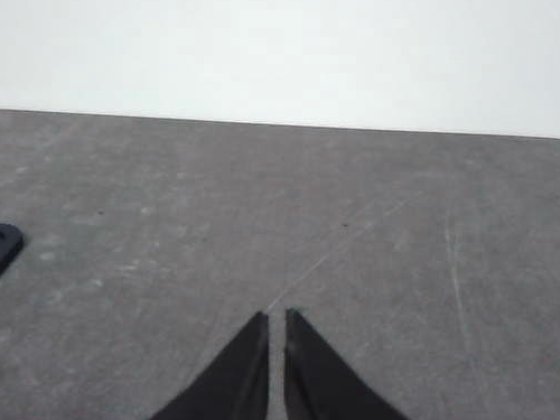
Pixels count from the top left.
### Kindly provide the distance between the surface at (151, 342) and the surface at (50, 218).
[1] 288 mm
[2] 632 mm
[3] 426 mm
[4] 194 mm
4

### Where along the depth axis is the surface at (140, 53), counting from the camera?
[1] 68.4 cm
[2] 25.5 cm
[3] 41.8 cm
1

